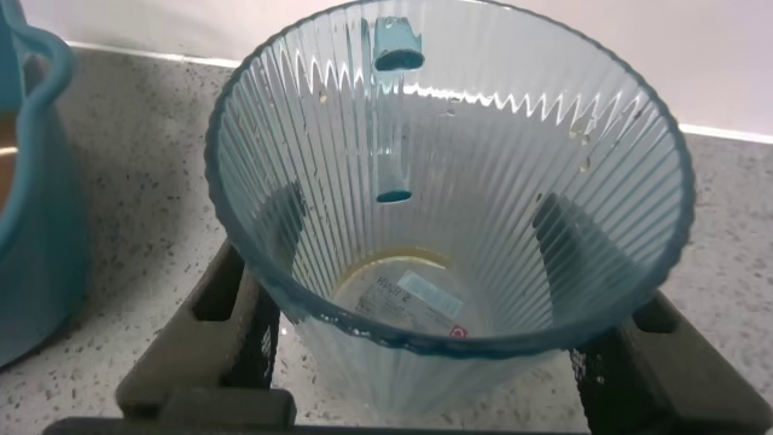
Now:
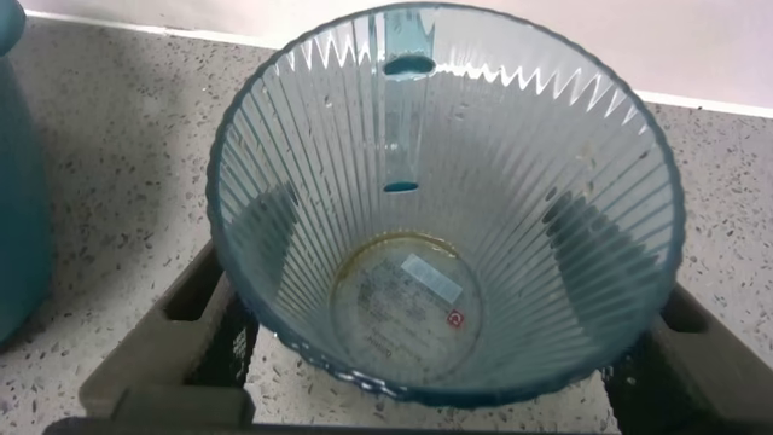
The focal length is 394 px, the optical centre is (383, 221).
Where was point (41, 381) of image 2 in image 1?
[79, 371]
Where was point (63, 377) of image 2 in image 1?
[98, 368]
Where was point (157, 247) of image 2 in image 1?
[178, 254]
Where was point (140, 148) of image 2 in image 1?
[162, 165]
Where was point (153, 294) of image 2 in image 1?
[177, 297]
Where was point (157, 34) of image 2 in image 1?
[176, 61]
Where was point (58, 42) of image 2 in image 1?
[87, 69]
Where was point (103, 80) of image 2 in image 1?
[128, 103]
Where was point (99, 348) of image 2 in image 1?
[129, 344]
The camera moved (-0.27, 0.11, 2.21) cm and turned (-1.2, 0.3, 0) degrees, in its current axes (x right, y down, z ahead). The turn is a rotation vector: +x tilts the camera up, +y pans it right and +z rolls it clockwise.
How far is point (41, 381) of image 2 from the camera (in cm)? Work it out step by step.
Same point in image 1: (79, 371)
Lens distortion: small
With the camera's turn undone = (79, 371) rotated by (1.2, -0.3, 0) degrees = (78, 362)
Disparity in x = 78 - 41 = 37 px
Pixels from centre = 78 - 383 = -305 px
Depth = (focal length * move right - pixels from centre * move ahead) / disparity = (394 * (-0.27) - (-305) * 2.21) / 37 = (-106.38 - (-674.05)) / 37 = 567.67 / 37 = 15.3 cm
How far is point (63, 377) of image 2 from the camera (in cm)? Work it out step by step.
Same point in image 1: (98, 368)
Lens distortion: small
With the camera's turn undone = (98, 368) rotated by (1.2, -0.3, 0) degrees = (97, 359)
Disparity in x = 97 - 63 = 34 px
Pixels from centre = 97 - 383 = -286 px
Depth = (focal length * move right - pixels from centre * move ahead) / disparity = (394 * (-0.27) - (-286) * 2.21) / 34 = (-106.38 - (-632.06)) / 34 = 525.68 / 34 = 15.5 cm
